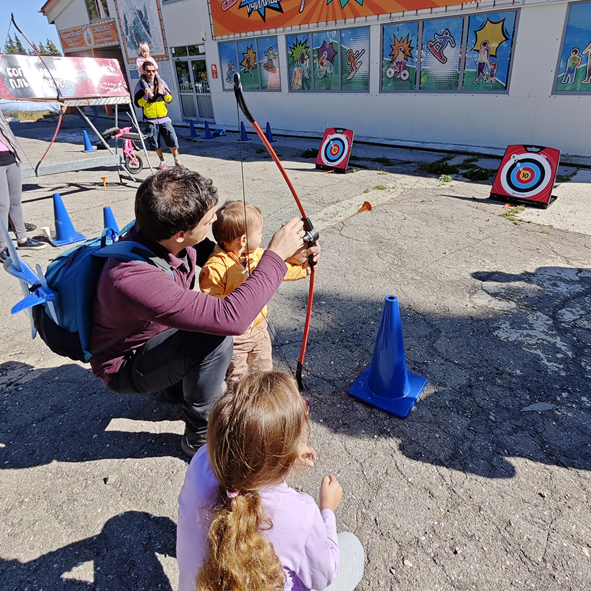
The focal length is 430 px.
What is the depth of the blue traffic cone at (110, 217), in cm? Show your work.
Opposite edges: (105, 205), (116, 233)
Real size ~ 31.2 cm
Apparent size = sqrt((116 - 105)**2 + (233 - 205)**2) = 30 px
Depth = focal length * real size / apparent size = 430 * 31.2 / 30 = 447.2 cm
